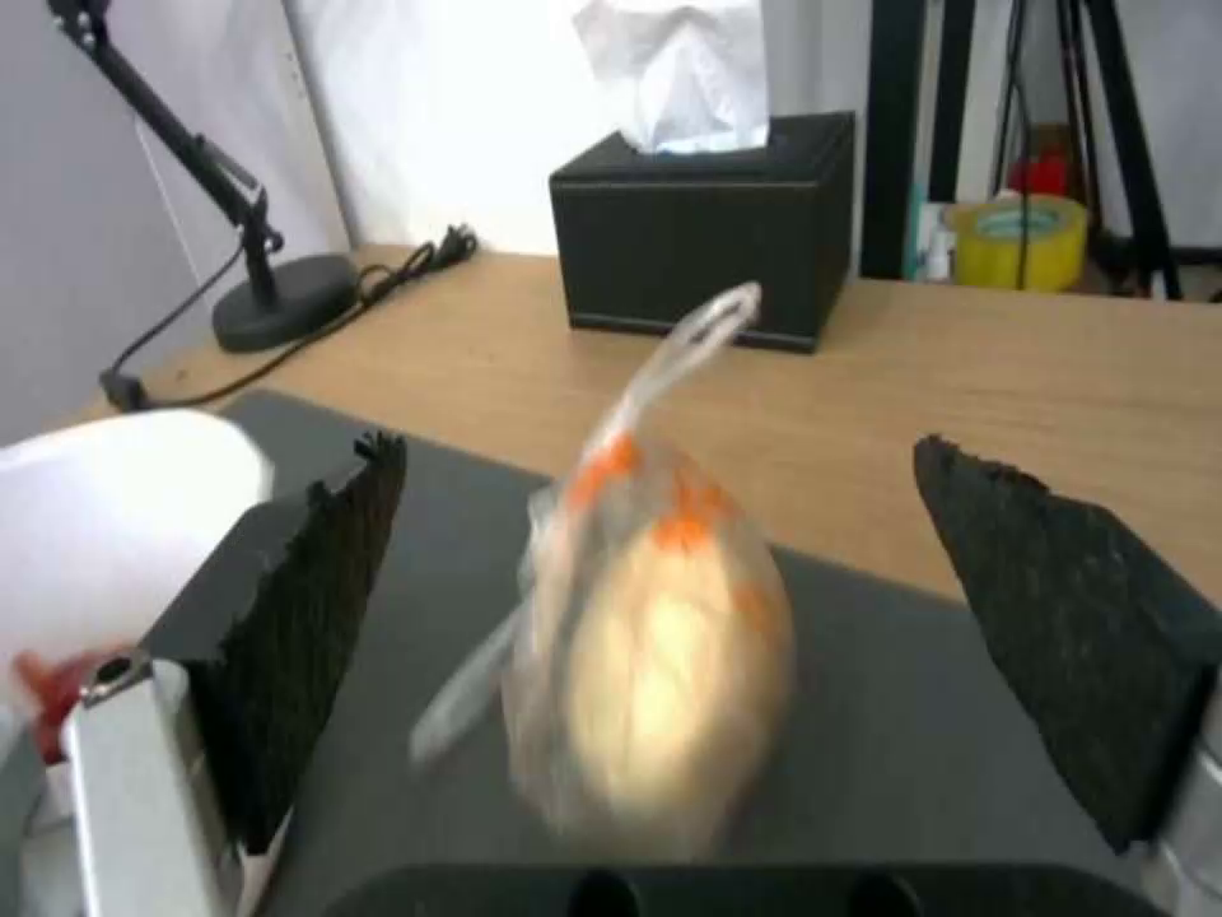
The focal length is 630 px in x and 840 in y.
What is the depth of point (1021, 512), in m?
0.095
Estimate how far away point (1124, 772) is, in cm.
7.9
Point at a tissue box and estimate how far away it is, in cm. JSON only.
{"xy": [708, 232], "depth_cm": 42.7}
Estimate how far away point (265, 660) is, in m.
0.082
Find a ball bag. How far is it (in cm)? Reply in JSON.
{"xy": [654, 674], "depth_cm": 19.5}
